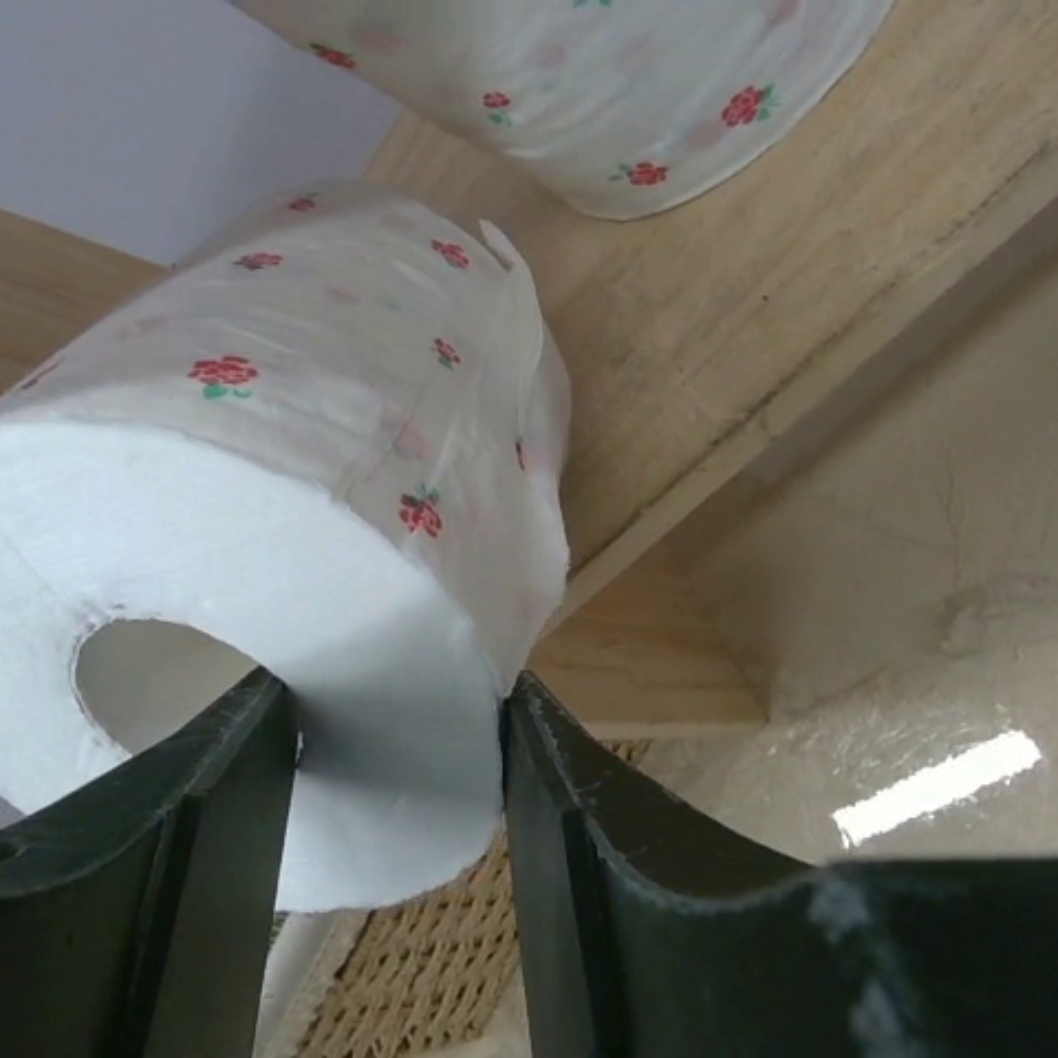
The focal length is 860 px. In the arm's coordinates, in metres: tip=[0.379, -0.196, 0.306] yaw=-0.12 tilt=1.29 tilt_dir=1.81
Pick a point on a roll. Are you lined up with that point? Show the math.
Roll: pixel (287, 468)
Where the gripper would land, going straight down: (1002, 728)
Offset right in the image ≈ 0.031 m (measured in the arm's xy plane; from this camera angle, the point appears left of the landing spot)
Offset up in the image ≈ 0.020 m
Image right, in the arm's axes = (cos(yaw), sin(yaw)) = (cos(-0.12), sin(-0.12)) = (0.993, -0.120)
Image up, in the arm's axes = (-sin(yaw), cos(yaw)) = (0.120, 0.993)
Move = offset right · image right + offset up · image up = 0.031 · (0.993, -0.120) + 0.020 · (0.120, 0.993) = (0.033, 0.016) m
New position = tip + move = (0.379, -0.196) + (0.033, 0.016) = (0.412, -0.180) m
Distance to move = √(0.033² + 0.016²) = 0.037 m
Lined up (within 0.02 m)? 0.037 ≥ 0.02, so no
